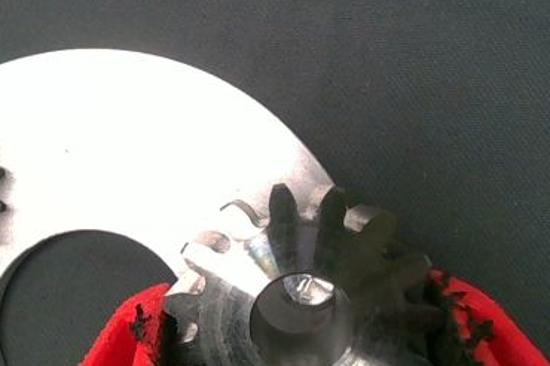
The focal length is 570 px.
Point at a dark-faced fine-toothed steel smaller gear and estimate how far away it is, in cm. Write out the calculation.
Position in the image: (275, 354)
Edge pixels: (178, 349), (421, 299)
Apparent size = sqrt((421 - 178)^2 + (349 - 299)^2) = 248 px
Actual size: about 3.8 cm
Depth = focal length * actual size / apparent size = 570 * 3.8 / 248 = 8.7 cm
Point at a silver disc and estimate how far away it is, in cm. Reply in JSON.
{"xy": [127, 143], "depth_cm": 14.0}
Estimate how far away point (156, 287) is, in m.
0.092
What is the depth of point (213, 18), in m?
0.148
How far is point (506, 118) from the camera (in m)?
0.148
